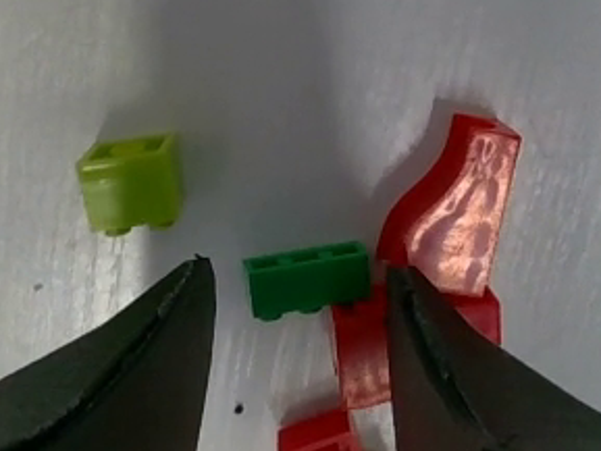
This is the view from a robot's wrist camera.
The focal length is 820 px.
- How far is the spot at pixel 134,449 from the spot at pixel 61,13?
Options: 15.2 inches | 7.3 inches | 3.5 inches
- 3.5 inches
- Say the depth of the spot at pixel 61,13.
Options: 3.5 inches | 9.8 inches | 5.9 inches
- 5.9 inches
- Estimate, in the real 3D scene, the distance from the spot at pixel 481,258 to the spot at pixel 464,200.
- 0.5 inches.
